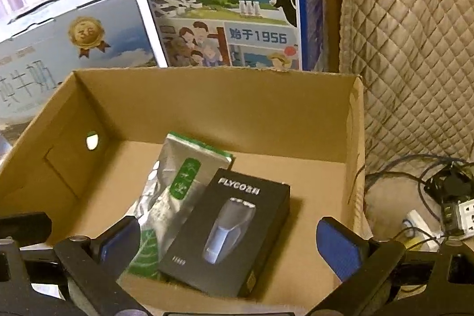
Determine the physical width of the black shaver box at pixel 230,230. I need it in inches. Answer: About 3 in.
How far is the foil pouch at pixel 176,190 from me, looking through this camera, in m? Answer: 0.34 m.
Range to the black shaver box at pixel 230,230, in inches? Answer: Around 12 in.
